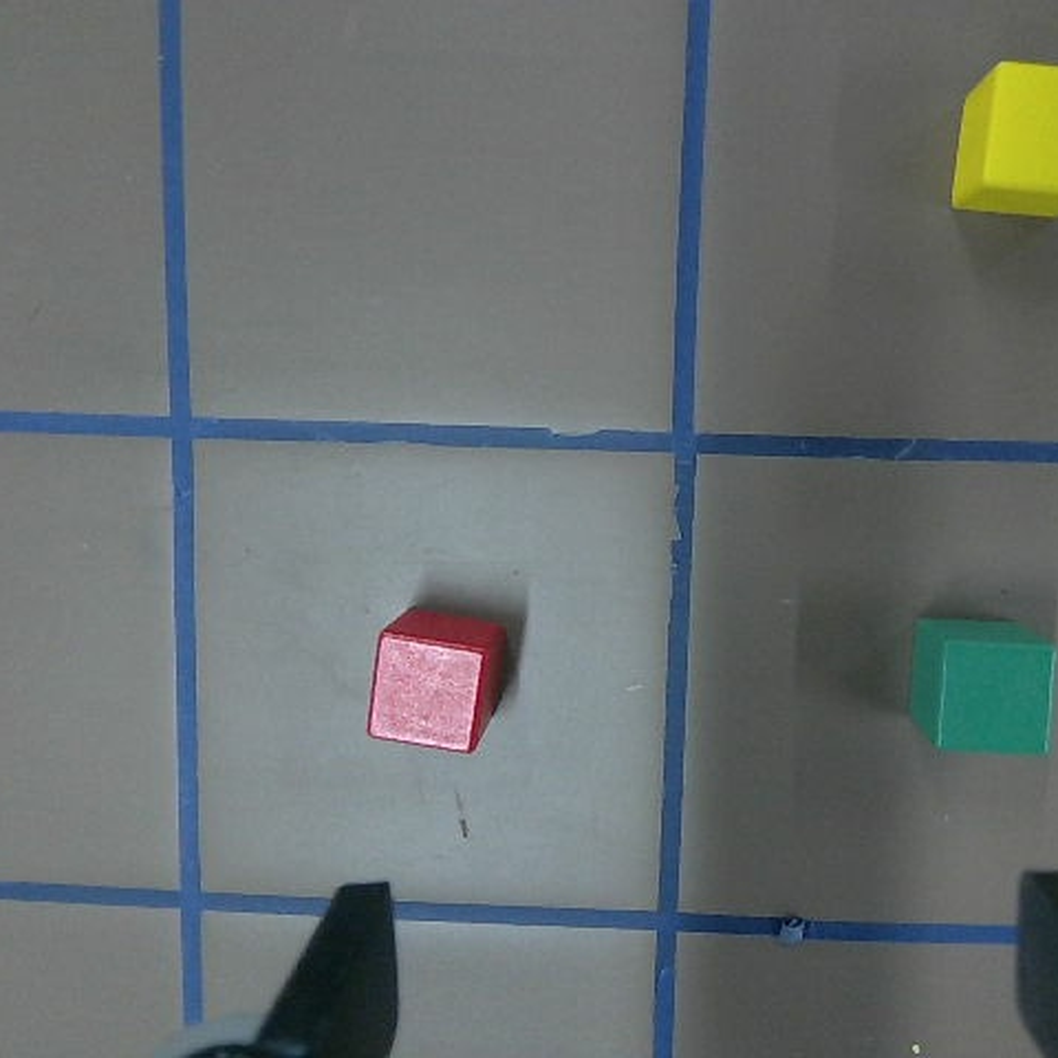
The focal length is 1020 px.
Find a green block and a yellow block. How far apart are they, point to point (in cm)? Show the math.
Green block: at (981, 673), depth ≈ 43.9 cm
Yellow block: at (1037, 122), depth ≈ 41.0 cm
Difference across the image ≈ 22.6 cm
Depth difference = 43.9 - 41.0 = 2.9 cm
Total distance = √(difference across the image² + depth difference²) = √(22.6² + 2.9²) = 22.8 cm
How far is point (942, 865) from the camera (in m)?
0.501
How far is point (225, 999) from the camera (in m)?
0.522
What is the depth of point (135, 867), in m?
0.515
